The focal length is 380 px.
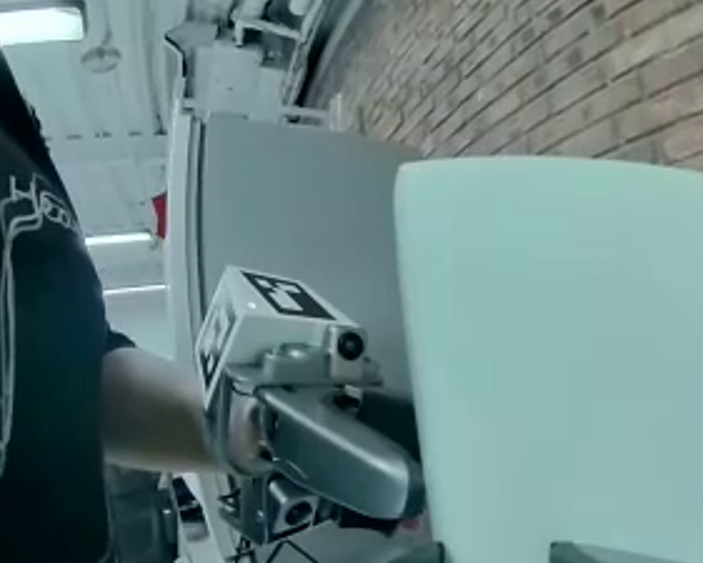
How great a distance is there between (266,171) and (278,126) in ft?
0.35

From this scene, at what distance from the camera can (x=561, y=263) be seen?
0.10 meters

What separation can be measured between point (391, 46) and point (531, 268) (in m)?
1.44

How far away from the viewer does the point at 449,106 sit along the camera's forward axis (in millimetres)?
951

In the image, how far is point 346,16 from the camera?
1.78 m

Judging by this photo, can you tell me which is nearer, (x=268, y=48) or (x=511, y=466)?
(x=511, y=466)

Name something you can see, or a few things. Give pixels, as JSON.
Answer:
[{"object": "box", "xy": [641, 369]}]

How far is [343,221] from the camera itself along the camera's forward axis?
0.83 m

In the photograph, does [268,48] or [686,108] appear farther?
[268,48]

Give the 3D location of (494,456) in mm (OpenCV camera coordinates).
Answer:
(39, 50, 96)

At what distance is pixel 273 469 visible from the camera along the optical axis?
20.2 centimetres

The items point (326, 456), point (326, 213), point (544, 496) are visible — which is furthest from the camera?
point (326, 213)

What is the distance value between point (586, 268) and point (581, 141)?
0.61 metres

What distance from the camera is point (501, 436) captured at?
0.10 m

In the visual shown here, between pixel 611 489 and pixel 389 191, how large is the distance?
2.760 ft

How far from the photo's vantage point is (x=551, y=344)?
0.10 meters

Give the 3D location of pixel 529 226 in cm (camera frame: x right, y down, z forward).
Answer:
(5.2, -1.8, 10.6)

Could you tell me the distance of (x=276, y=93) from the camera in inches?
87.64
